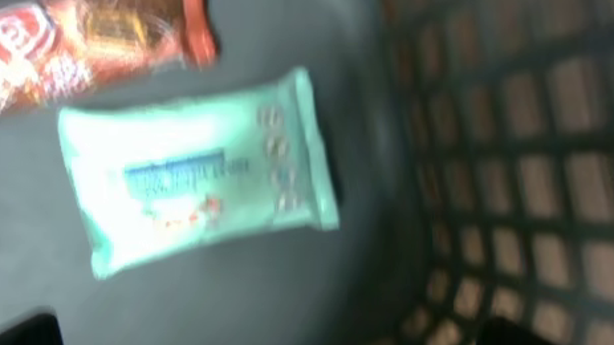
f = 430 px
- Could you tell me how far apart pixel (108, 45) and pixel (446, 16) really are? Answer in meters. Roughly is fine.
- They're about 0.17 meters apart.
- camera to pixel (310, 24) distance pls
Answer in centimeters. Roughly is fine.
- Roughly 25 centimeters.
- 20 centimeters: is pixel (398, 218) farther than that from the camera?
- Yes.
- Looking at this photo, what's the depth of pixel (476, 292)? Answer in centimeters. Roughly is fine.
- 24 centimeters, roughly.
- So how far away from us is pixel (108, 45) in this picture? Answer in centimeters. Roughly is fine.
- It's about 21 centimeters away.
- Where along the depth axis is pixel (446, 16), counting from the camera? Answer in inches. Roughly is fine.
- Depth: 8 inches.
